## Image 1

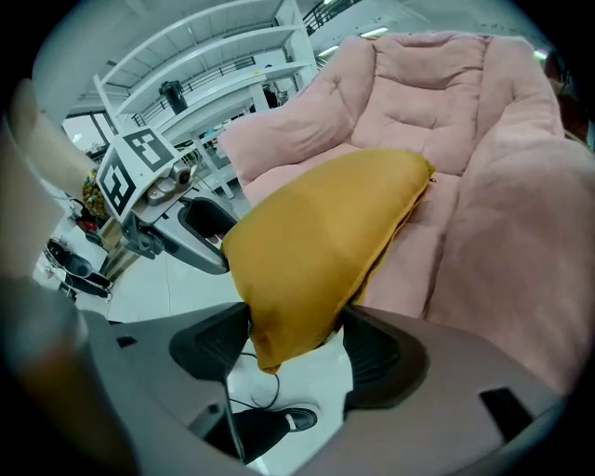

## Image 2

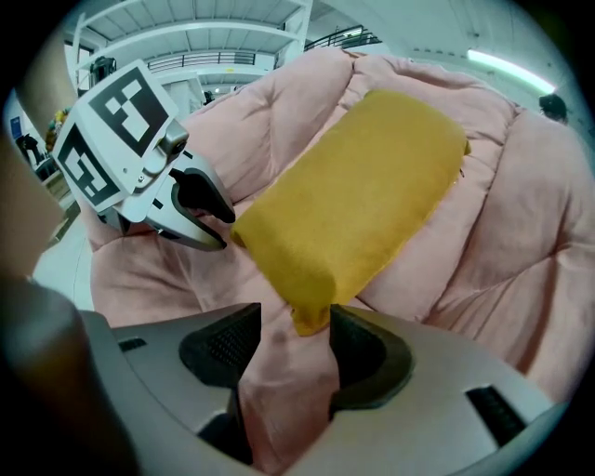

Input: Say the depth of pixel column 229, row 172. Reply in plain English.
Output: Looks like 8.7 in.
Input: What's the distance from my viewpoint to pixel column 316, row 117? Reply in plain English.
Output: 9.9 in, roughly.
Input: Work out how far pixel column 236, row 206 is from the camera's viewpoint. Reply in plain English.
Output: It's 10.2 in away.
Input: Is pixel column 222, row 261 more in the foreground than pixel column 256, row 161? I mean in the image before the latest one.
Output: yep
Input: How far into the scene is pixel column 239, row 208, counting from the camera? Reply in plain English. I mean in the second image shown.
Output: 10.1 in or so.
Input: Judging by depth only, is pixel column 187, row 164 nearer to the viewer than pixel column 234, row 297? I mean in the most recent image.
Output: yep
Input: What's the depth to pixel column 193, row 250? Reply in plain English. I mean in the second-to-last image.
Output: I'd estimate 4.5 in.
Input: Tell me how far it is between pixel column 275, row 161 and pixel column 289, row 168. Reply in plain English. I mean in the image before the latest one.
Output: It comes to 1.5 in.
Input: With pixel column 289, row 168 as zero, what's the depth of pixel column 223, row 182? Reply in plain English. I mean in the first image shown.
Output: Roughly 39.7 in farther from the camera.
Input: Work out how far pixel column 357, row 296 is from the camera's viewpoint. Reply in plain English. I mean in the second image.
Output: I'd say 7.3 in.
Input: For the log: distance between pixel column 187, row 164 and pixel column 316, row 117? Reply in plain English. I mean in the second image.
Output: About 10.7 in.
